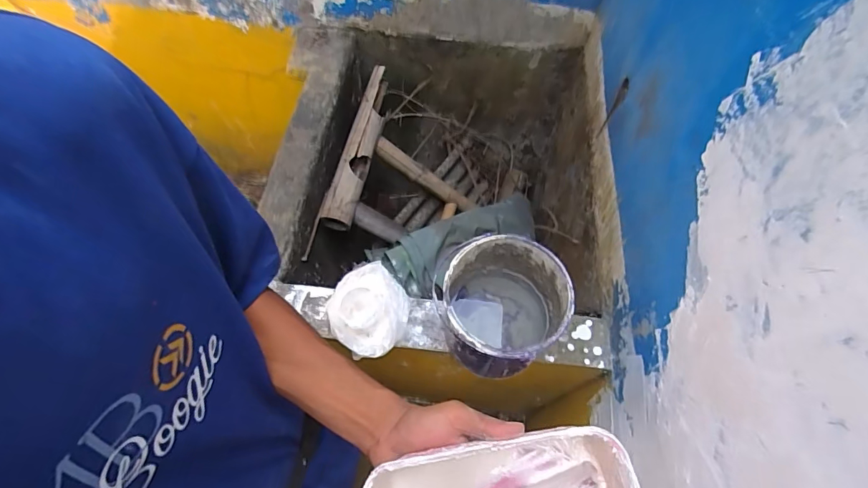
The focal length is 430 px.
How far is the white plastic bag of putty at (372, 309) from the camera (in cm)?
74.1
